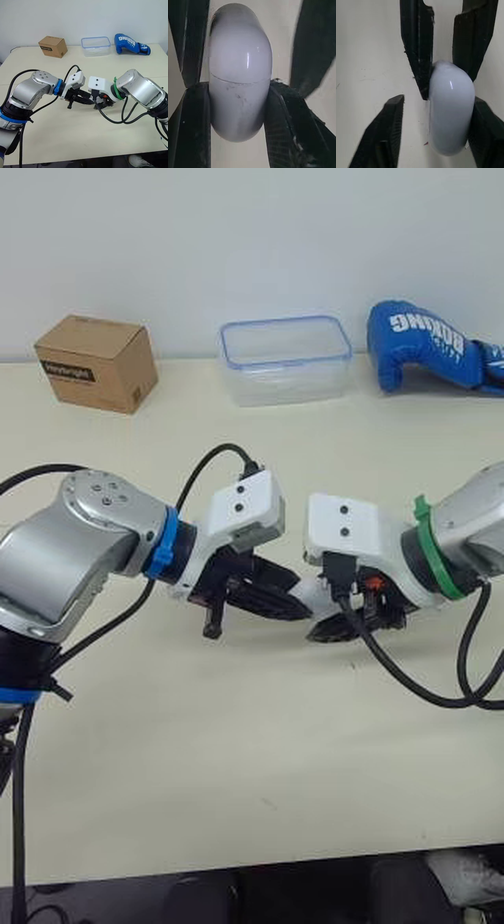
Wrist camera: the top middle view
Question: Report the depth value at the white earbud case at (240, 75). I need it in mm. Answer in JSON.
Answer: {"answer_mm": 77}

Question: How much jaw opening does the white earbud case at (240, 75) require (mm)? Answer in JSON.
Answer: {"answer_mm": 20}

Question: Tell me how long the white earbud case at (240, 75) is, end to end. I need it in mm. Answer in JSON.
Answer: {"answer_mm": 52}

